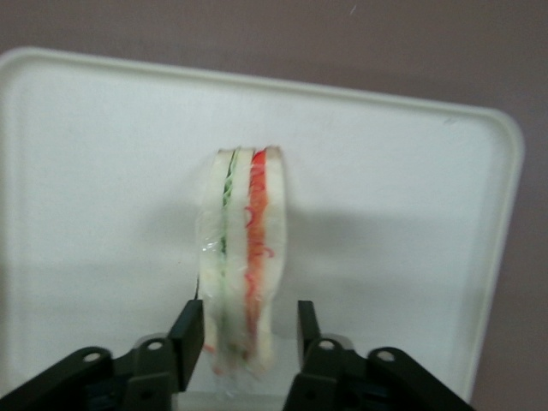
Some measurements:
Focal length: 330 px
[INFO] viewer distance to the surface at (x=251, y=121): 9.3 inches
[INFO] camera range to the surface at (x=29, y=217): 9.2 inches
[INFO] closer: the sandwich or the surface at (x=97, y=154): The sandwich
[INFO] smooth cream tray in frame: Yes
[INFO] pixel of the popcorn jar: No popcorn jar visible
